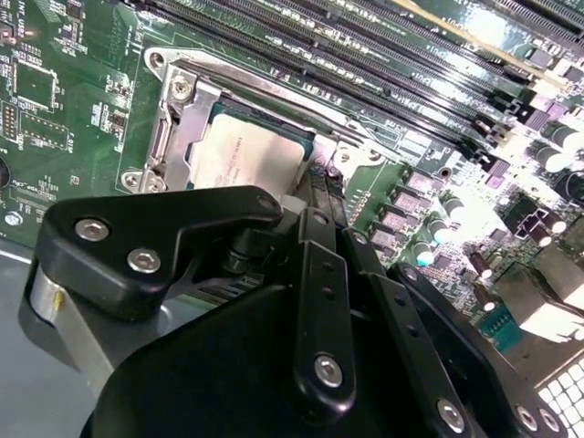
Q1. dist the point at (181, 316) to the point at (507, 334)?
Options: 117 mm | 173 mm
A1. 173 mm

Q2. Guess how far the point at (507, 334) is from the lens.
Options: 664 mm | 354 mm | 189 mm
A2. 189 mm

Q3. Which sits closer to the camera, the point at (535, 38) or the point at (407, 355), in this frame?
Options: the point at (407, 355) | the point at (535, 38)
A3. the point at (407, 355)

